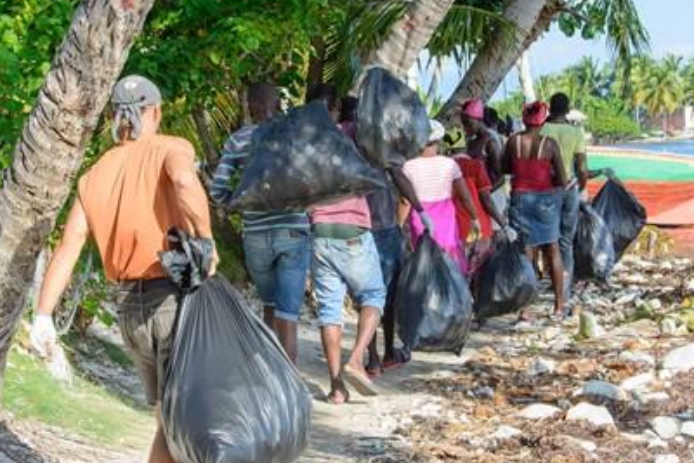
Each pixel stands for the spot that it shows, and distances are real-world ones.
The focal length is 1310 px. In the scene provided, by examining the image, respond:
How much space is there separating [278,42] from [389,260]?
152 cm

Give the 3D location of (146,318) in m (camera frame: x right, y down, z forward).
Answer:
(-0.68, 0.29, 4.44)

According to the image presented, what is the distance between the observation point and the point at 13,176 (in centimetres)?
511

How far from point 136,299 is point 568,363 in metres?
4.45

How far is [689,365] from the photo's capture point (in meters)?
8.03

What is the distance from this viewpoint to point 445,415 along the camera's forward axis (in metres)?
7.01

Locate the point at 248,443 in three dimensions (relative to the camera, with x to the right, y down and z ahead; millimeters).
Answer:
(-309, 665, 4143)

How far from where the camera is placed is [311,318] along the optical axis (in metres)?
10.4

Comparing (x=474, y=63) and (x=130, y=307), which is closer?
(x=130, y=307)

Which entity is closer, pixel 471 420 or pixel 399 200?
pixel 471 420

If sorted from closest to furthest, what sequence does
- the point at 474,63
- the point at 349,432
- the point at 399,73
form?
the point at 349,432, the point at 399,73, the point at 474,63

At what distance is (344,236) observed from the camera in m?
6.86

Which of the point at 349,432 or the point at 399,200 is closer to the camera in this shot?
the point at 349,432

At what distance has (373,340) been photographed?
7.79 meters

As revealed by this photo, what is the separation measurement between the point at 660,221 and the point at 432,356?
1543 cm

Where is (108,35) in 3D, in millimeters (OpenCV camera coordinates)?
(-886, -728, 4830)

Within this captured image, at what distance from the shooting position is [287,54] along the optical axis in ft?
29.3

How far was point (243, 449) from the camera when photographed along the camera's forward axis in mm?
4128

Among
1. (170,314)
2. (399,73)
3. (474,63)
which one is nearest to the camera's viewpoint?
(170,314)

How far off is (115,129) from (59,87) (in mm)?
463

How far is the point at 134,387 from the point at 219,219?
11.5 feet

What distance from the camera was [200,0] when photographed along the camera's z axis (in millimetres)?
7642

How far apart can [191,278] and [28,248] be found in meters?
1.20
